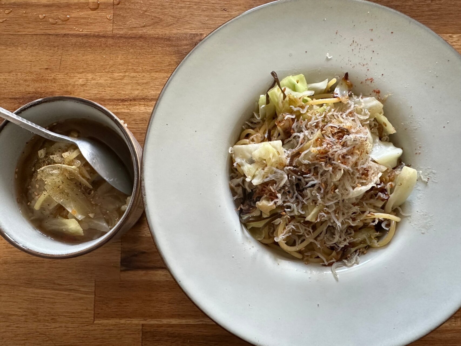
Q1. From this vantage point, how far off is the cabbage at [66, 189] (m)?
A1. The cabbage at [66, 189] sits about 0.336 m away.

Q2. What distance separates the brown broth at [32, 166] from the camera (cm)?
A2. It's about 34.9 cm away.

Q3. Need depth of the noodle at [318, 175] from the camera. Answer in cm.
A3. That's 33.0 cm.

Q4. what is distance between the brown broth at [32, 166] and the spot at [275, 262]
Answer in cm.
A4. Close to 19.4 cm.

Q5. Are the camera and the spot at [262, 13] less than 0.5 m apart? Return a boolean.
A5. True

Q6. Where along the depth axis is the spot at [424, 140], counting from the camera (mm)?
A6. Somewhere near 333 mm.

